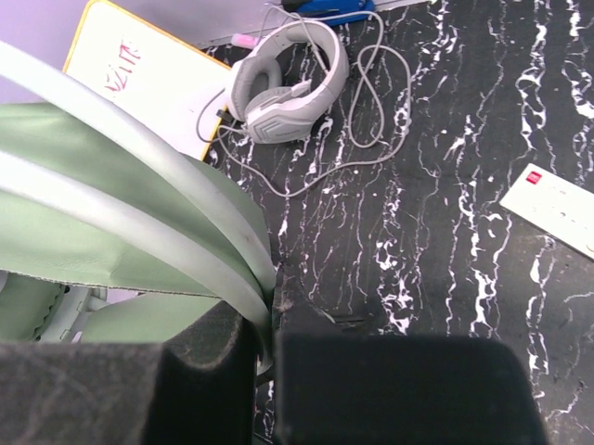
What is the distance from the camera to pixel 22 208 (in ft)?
0.29

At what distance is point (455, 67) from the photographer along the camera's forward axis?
54.8 cm

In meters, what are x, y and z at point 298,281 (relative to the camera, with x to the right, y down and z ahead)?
(0.002, 0.095, 0.650)

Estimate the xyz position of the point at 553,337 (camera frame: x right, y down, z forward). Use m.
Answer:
(0.284, 0.128, 0.444)

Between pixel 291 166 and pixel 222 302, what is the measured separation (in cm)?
59.4

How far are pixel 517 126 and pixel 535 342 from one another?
0.26 metres

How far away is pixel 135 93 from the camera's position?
2.374ft

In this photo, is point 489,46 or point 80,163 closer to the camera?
point 80,163

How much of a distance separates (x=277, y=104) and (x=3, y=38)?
0.50m

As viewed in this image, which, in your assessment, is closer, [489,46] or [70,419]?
[70,419]

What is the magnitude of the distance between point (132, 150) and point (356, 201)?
0.53 meters

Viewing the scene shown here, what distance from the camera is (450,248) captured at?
0.52 meters

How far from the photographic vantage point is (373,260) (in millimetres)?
580

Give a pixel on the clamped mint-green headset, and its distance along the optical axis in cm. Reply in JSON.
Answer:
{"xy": [35, 212], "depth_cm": 8.9}

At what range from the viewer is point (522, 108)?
49.3 cm

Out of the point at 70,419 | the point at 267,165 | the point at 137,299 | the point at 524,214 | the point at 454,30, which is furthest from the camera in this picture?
the point at 267,165

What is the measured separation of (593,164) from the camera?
44.5cm

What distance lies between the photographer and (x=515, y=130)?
495mm
